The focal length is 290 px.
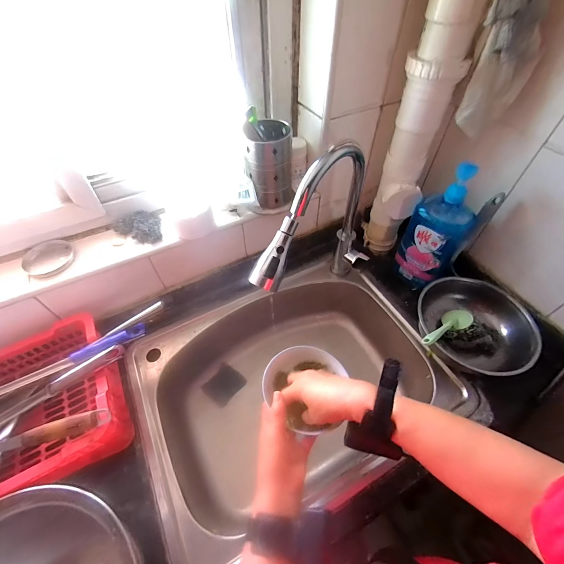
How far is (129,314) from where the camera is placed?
0.642m

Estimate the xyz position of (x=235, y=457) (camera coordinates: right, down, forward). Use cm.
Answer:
(-10.5, 39.4, 65.0)

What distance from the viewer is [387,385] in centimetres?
36.5

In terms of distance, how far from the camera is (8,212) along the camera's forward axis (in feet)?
1.726

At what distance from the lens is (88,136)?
1.715 ft

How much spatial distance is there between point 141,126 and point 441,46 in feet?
1.732

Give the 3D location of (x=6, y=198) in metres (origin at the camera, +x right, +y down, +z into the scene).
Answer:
(-0.490, -0.148, 0.516)

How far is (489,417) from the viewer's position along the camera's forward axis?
56.4cm

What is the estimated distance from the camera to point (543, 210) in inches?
21.12

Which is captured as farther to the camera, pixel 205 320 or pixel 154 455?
pixel 205 320

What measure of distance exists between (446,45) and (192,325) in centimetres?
68.8

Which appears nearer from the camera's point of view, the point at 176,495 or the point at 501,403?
the point at 176,495

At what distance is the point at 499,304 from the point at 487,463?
1.414 feet

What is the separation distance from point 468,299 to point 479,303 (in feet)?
0.074

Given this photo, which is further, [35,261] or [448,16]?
[35,261]

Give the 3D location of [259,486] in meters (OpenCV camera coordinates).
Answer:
(-0.028, 0.260, 0.369)

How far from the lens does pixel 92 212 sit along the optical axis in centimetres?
55.9

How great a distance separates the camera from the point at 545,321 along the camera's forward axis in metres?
0.592

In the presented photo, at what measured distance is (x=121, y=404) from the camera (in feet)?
1.820

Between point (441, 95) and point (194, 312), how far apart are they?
0.647 m

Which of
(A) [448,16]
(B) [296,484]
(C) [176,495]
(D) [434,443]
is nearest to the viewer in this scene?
(D) [434,443]

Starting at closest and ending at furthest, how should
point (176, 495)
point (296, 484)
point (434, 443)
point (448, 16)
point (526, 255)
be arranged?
point (434, 443) < point (296, 484) < point (448, 16) < point (176, 495) < point (526, 255)

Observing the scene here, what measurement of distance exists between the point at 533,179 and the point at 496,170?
70mm
